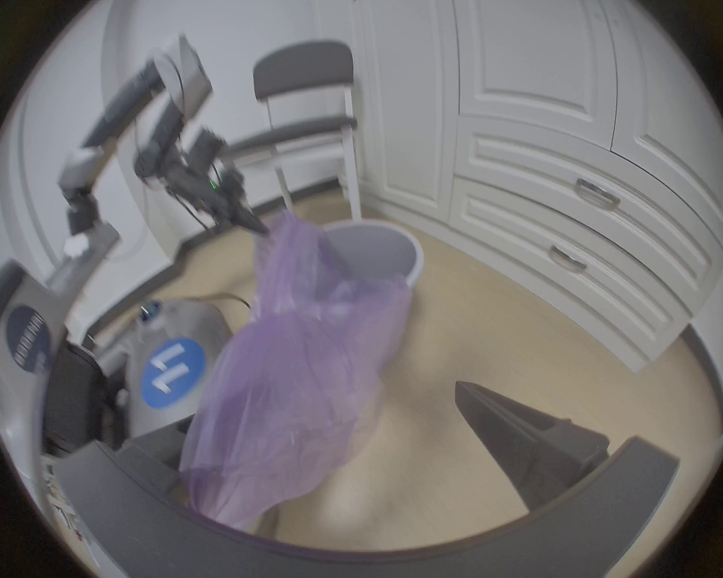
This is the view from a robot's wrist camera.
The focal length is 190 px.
**Question:** Give the 3D distance separating the surface at (408,388) and the surface at (296,128). Round it.
**Answer:** Close to 62 centimetres.

**Question:** Say which is more distant from the camera: the surface at (296,204) or the surface at (408,388).
**Answer:** The more distant is the surface at (296,204).

**Question:** distance from the surface at (485,351) to the surface at (208,190)? Round it.
**Answer:** roughly 64 centimetres

**Question:** does the surface at (208,190) sit closer to the lens than the surface at (463,303) does
Reply YES or NO.
**Answer:** YES

**Question:** The surface at (485,351) is how far from the camera? Round it.
**Answer:** Estimated at 39 centimetres.

**Question:** What's the distance to the surface at (387,468) from the camera position? Round it.
**Answer:** Looks like 26 centimetres.

